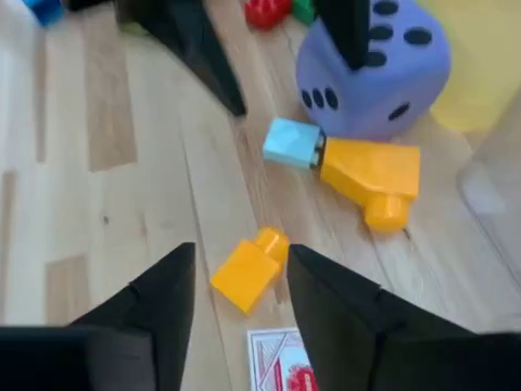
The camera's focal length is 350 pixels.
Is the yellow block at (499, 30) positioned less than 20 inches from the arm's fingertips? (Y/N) Y
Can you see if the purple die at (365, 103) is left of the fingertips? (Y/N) N
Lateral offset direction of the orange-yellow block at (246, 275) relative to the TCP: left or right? Right
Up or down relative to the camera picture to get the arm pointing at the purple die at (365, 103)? Up
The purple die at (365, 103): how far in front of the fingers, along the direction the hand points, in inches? 5.5 inches
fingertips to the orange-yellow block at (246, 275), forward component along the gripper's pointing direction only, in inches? 4.0 inches
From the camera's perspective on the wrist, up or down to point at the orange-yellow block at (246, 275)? Down
